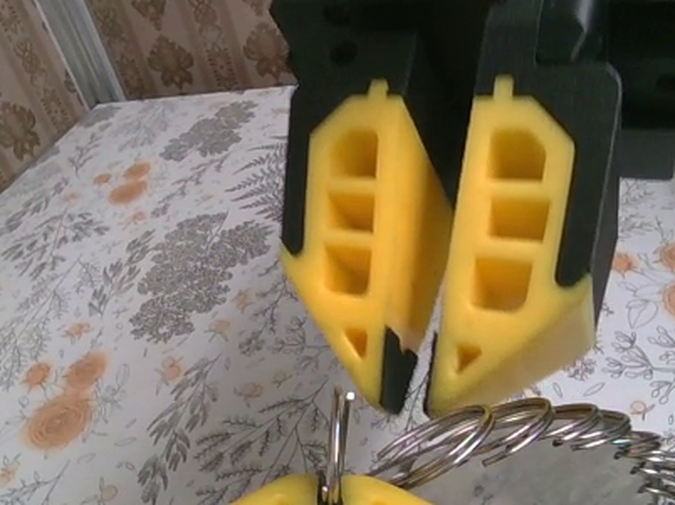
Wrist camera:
State how much farther from the camera pixel (109, 359) is than pixel (217, 452). approx. 8.1 cm
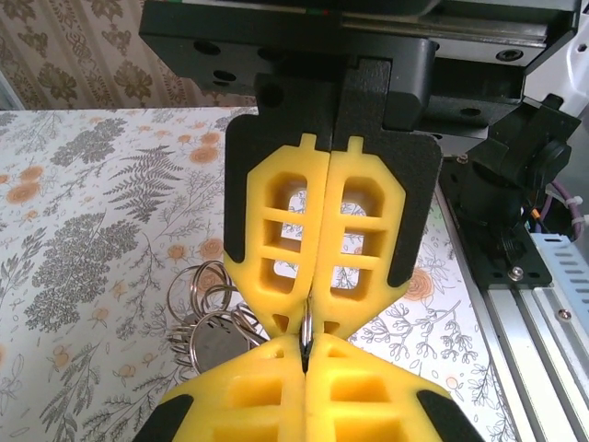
State how much farther from the camera pixel (561, 129) is than pixel (477, 20). approx. 19.8 cm
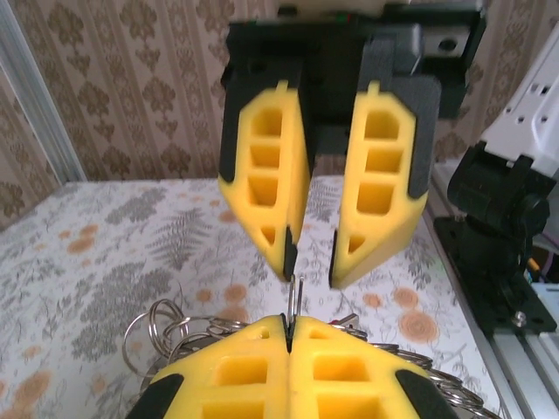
State how much farther from the camera pixel (79, 165) is than pixel (175, 37). approx. 16.9 cm
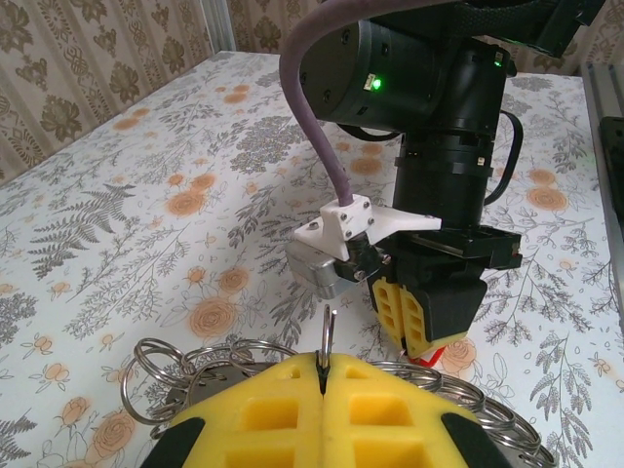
State how much farther from the camera pixel (105, 276) is than pixel (366, 336). approx. 6.9 cm
